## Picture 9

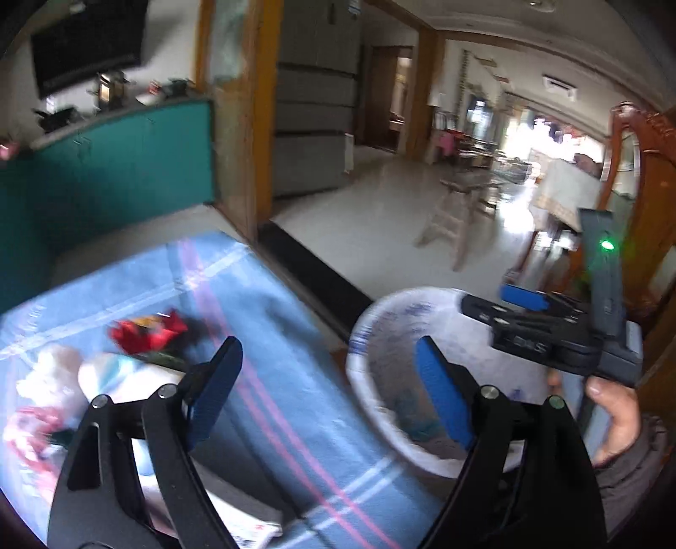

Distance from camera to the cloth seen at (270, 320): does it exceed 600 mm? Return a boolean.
False
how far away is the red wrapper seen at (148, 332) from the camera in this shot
204 mm
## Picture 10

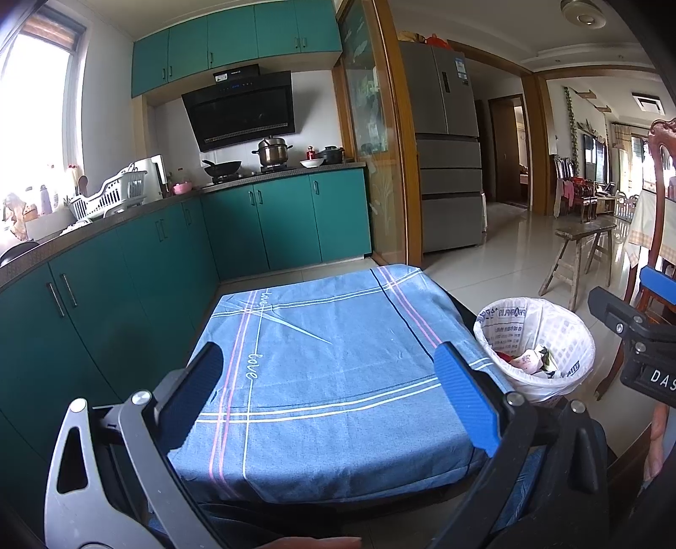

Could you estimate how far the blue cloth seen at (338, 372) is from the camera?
379 mm
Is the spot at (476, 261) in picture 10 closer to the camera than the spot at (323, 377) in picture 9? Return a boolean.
False
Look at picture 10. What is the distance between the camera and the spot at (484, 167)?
4048 mm
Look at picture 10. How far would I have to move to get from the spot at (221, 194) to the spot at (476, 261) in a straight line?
2026 mm
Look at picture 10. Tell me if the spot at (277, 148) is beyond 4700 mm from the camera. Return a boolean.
False
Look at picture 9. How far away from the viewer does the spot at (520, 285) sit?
1220 mm
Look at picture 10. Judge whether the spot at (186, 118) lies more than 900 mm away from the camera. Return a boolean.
True
